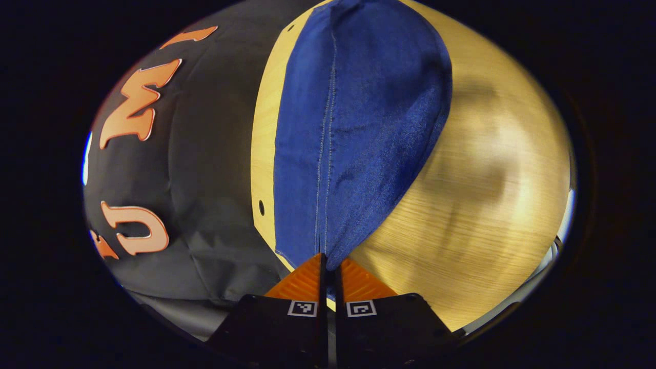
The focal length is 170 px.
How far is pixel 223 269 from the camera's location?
1.857ft

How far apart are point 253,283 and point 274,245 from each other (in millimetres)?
398

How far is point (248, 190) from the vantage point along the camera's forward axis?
686 millimetres

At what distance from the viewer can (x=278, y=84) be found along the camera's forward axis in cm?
39.6

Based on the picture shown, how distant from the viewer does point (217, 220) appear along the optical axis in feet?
1.931

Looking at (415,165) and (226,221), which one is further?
(226,221)

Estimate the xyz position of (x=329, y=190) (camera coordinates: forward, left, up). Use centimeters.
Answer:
(23.1, -0.4, -0.6)

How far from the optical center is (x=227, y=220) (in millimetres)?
622

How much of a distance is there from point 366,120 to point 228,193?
663mm

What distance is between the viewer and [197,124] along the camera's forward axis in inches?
17.31

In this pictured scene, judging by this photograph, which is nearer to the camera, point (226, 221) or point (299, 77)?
point (299, 77)

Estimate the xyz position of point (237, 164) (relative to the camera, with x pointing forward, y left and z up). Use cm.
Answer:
(62.4, 38.5, 10.8)

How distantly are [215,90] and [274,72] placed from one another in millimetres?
263

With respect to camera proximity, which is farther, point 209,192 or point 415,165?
point 209,192

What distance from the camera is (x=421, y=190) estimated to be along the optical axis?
133mm

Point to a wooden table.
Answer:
(486, 205)

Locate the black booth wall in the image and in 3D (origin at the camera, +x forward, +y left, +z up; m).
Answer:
(205,169), at (0.522, 0.486, 0.079)

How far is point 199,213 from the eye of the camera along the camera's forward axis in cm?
52.8

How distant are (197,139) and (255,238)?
22.17 inches
